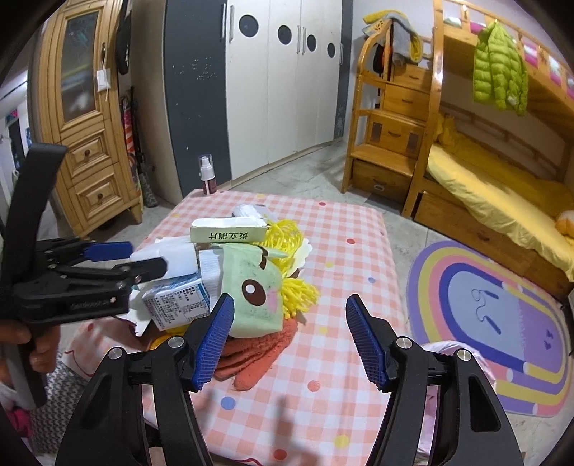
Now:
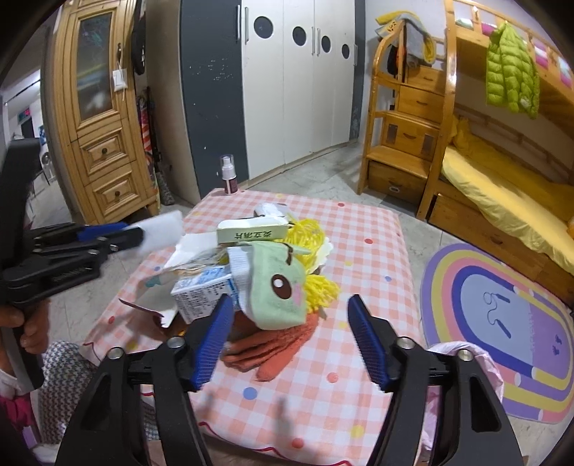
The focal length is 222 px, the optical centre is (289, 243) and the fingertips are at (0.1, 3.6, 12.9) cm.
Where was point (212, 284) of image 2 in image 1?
[183, 289]
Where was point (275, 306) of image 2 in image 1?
[247, 313]
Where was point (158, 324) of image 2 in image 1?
[133, 332]
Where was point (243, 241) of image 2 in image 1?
[216, 243]
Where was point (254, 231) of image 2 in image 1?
[230, 231]
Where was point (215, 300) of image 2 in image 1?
[187, 305]
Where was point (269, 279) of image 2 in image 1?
[240, 285]
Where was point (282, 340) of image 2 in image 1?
[258, 347]
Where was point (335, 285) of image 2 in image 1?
[314, 289]
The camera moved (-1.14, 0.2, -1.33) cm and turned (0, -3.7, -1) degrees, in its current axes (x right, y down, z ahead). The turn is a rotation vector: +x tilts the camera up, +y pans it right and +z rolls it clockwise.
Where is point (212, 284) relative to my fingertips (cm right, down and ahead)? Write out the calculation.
In image 1: (183, 289)
Lens distortion: too large to triangulate
Estimated depth ≈ 19.1 cm
Right of the camera ≈ -7.0 cm
Down from the camera ≈ 3.7 cm
From the fingertips = (right, down, depth) - fingertips = (-7.0, 3.7, 19.1) - (0.1, 3.6, 12.9) = (-7.1, 0.1, 6.2) cm
Between the fingers? no
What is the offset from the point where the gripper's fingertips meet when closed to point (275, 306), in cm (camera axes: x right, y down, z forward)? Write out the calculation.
In image 1: (247, 313)
Lens distortion: too large to triangulate
Estimated depth ≈ 18.1 cm
Right of the camera ≈ -1.2 cm
Down from the camera ≈ 5.3 cm
From the fingertips = (right, down, depth) - fingertips = (-1.2, 5.3, 18.1) - (0.1, 3.6, 12.9) = (-1.3, 1.7, 5.2) cm
Between the fingers? no
